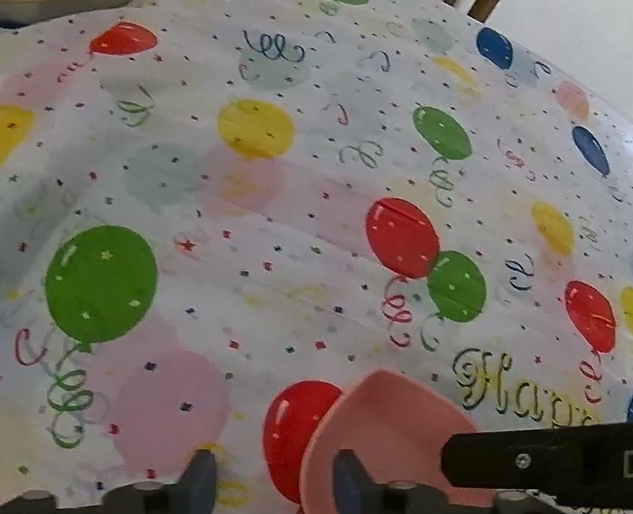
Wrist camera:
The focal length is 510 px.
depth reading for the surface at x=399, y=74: 34.3 centimetres
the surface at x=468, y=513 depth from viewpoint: 8.7 centimetres
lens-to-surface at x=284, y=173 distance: 24.9 centimetres
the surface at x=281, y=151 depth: 25.7 centimetres
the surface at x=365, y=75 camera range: 32.6 centimetres
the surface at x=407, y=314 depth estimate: 22.5 centimetres
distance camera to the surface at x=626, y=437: 8.8 centimetres
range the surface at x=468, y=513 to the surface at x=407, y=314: 14.0 centimetres
